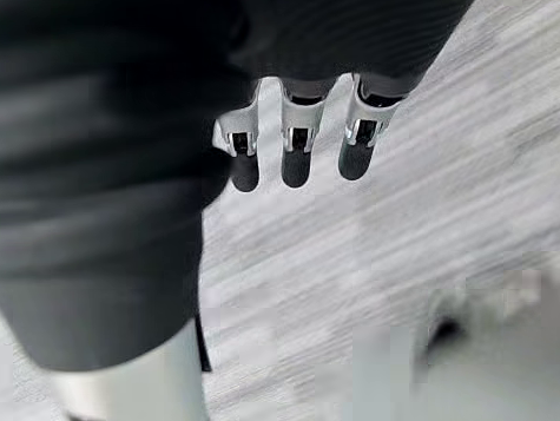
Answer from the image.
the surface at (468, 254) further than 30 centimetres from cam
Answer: yep
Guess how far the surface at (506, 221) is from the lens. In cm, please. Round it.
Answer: 52 centimetres
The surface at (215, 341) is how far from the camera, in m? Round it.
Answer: 0.66 metres
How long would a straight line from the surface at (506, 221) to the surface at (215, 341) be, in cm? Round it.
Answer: 52 centimetres
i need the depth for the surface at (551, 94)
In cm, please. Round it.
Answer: 53 centimetres
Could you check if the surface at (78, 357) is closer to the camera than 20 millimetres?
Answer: nope
